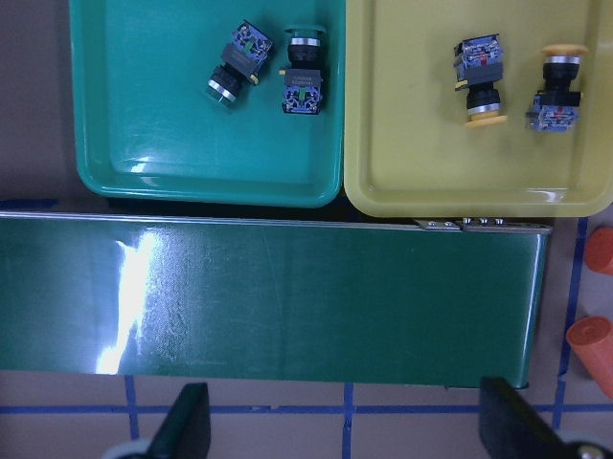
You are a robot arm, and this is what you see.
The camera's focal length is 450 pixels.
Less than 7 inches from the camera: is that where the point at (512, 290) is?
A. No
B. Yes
A

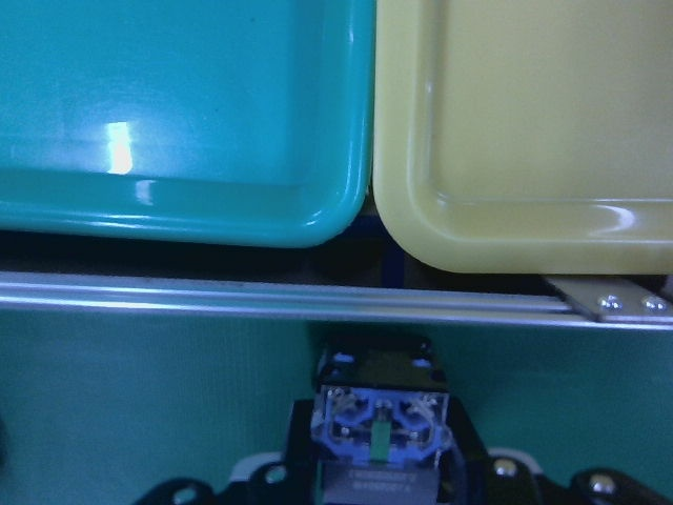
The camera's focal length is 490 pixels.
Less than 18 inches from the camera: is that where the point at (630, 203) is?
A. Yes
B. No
A

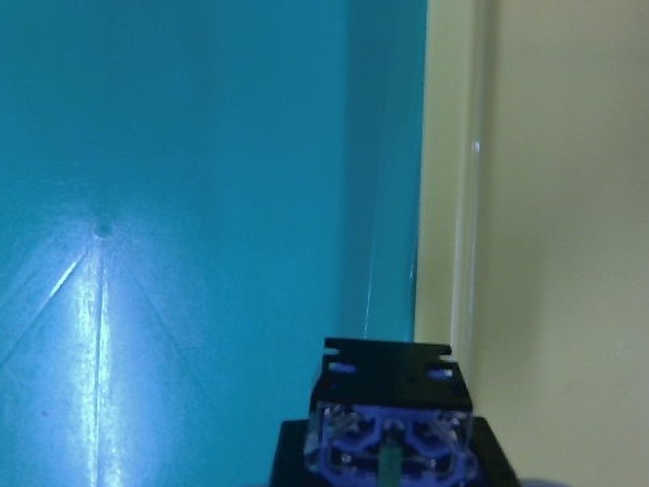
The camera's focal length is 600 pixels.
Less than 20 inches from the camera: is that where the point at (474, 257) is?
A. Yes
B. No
A

